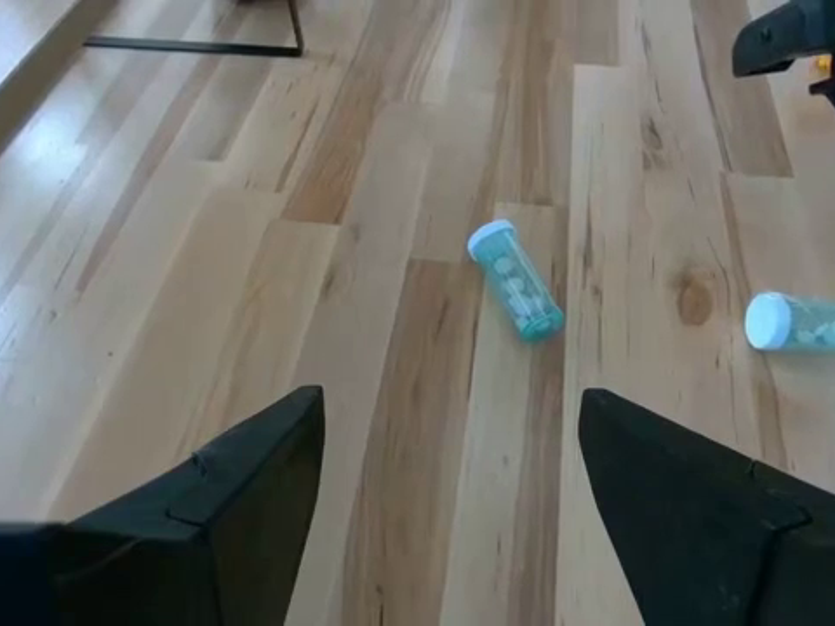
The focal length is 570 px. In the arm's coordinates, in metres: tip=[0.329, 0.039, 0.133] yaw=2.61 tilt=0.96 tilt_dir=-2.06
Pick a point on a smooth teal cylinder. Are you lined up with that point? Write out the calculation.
Smooth teal cylinder: pixel (519, 287)
Going straight down, the gripper lands at: (459, 566)
Gap right in the image ≈ 0.037 m
Gap up in the image ≈ 0.131 m
Image right, in the arm's axes = (cos(yaw), sin(yaw)) = (cos(2.61), sin(2.61)) = (-0.862, 0.507)
Image up, in the arm's axes = (-sin(yaw), cos(yaw)) = (-0.507, -0.862)
Move = gap right × image right + gap up × image up = 0.037 × (-0.862, 0.507) + 0.131 × (-0.507, -0.862) = (-0.098, -0.094) m
New position = tip + move = (0.329, 0.039) + (-0.098, -0.094) = (0.231, -0.055) m
Length of the move = √((-0.098)² + (-0.094)²) = 0.136 m
Lined up (within 0.02 m)? 0.136 ≥ 0.02, so no
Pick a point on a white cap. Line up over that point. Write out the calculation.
White cap: pixel (769, 310)
Going straight down, the gripper lands at: (459, 566)
Gap right in the image ≈ 0.152 m
Gap up in the image ≈ 0.108 m
Image right, in the arm's axes = (cos(yaw), sin(yaw)) = (cos(2.61), sin(2.61)) = (-0.862, 0.507)
Image up, in the arm's axes = (-sin(yaw), cos(yaw)) = (-0.507, -0.862)
Move = gap right × image right + gap up × image up = 0.152 × (-0.862, 0.507) + 0.108 × (-0.507, -0.862) = (-0.186, -0.016) m
New position = tip + move = (0.329, 0.039) + (-0.186, -0.016) = (0.143, 0.023) m
Length of the move = √((-0.186)² + (-0.016)²) = 0.187 m
Lined up before the move (within 0.02 m)? 0.187 ≥ 0.02, so no
